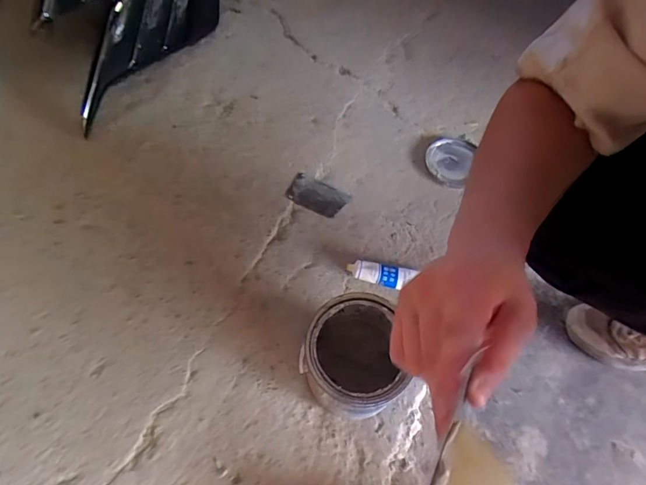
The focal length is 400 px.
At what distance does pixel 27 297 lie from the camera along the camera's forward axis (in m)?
0.748

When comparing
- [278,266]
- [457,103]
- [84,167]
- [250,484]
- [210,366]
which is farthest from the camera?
[457,103]

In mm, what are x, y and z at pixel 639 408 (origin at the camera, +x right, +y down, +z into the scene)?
(520, 273, 654)

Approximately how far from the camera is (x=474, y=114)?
3.112 feet

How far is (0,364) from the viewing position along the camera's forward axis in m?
0.686

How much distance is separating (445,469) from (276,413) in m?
0.511

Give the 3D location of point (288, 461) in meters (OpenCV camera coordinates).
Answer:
(-0.052, 0.338, 0.613)

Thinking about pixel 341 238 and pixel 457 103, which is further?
pixel 457 103

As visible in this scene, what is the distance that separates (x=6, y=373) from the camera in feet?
2.217

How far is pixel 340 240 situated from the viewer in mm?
795

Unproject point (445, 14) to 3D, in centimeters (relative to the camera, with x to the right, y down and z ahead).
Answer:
(38.8, -71.9, 125.8)

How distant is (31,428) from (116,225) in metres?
0.367

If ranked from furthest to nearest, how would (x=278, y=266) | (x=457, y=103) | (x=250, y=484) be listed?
(x=457, y=103) → (x=278, y=266) → (x=250, y=484)

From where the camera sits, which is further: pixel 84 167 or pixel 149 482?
pixel 84 167

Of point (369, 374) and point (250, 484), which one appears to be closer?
point (250, 484)

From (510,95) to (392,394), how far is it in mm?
376

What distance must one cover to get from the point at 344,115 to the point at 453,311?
79.2 cm

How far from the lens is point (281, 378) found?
673 mm

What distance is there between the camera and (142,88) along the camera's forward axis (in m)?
0.959

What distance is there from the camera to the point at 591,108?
0.319 m

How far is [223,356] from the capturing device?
0.684 meters

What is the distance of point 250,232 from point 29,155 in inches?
22.67

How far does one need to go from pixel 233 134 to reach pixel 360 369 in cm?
55.5
